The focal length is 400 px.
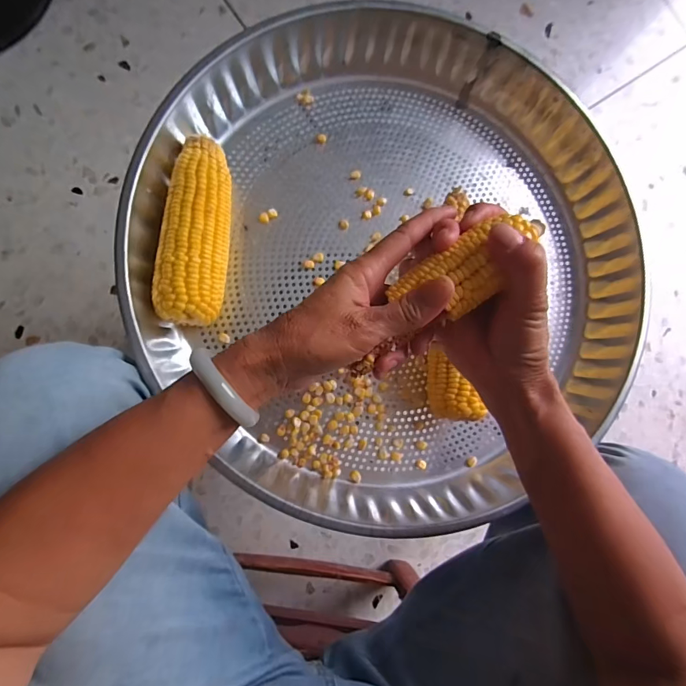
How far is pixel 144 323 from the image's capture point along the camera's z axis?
347 millimetres

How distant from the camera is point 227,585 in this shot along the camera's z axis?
35.4 cm

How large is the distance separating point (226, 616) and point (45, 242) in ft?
2.303

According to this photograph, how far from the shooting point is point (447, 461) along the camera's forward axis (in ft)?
1.353

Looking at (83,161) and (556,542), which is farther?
(83,161)

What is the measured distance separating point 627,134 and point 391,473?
3.369ft

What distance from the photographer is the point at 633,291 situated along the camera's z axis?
0.417 metres

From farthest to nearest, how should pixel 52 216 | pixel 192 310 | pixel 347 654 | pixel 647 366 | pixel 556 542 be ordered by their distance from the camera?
pixel 647 366
pixel 52 216
pixel 347 654
pixel 192 310
pixel 556 542

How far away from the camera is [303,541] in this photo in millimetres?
705

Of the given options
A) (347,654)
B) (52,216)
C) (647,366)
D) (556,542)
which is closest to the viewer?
(556,542)

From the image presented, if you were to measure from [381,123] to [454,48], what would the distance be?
0.102 metres

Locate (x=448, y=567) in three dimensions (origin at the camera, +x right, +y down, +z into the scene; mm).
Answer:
(110, 235, 402)

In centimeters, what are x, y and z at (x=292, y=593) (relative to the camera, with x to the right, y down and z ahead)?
(-9.3, 46.0, 70.3)

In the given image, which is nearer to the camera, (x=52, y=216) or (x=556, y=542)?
(x=556, y=542)

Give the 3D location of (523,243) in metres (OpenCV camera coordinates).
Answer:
(0.105, -0.057, 0.238)

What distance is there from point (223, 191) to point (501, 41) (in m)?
0.321

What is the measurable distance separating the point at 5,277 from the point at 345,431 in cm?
68.5

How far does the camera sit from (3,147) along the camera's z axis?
0.734 meters

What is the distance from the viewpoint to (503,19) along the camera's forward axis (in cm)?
93.5

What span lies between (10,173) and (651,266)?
1324mm

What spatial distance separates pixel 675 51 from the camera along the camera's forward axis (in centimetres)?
98.7

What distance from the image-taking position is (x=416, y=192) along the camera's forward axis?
17.93 inches

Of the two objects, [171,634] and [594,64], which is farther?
[594,64]
